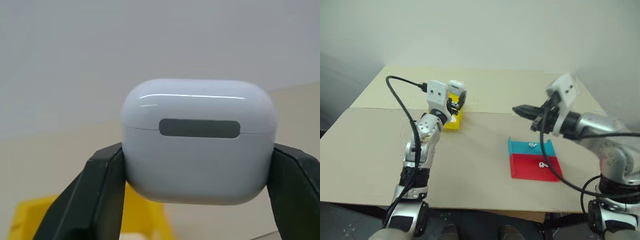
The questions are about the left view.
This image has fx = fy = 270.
### How wide do my fingers need to spread to hold the white case at (198, 141)? Answer in inches.
1.9 in

